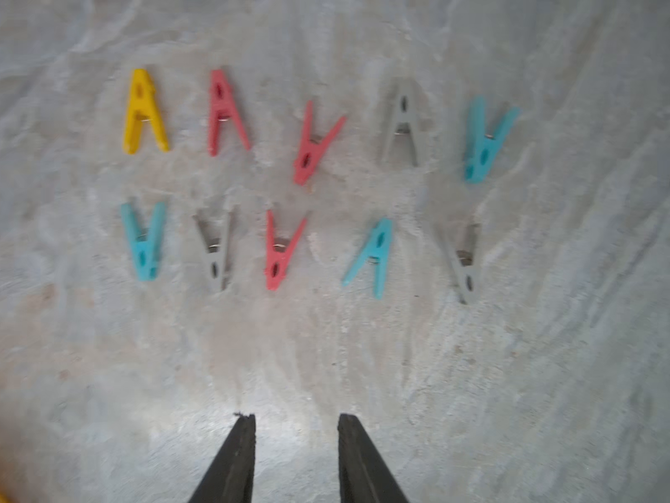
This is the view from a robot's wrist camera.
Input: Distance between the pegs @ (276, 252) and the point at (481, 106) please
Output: That's roughly 18 centimetres.
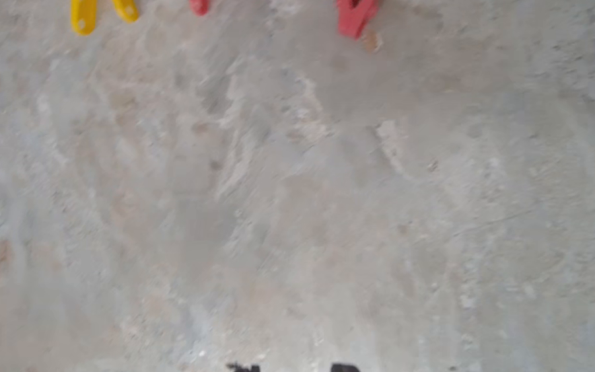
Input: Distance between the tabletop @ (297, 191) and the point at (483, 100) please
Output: That's roughly 8 centimetres.
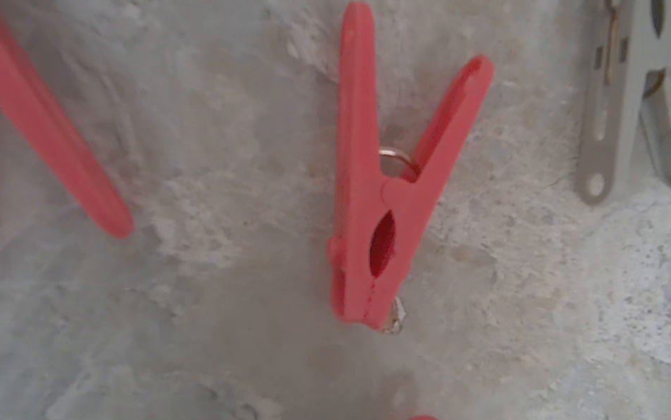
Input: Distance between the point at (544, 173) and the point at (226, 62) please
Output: That's roughly 7 centimetres.
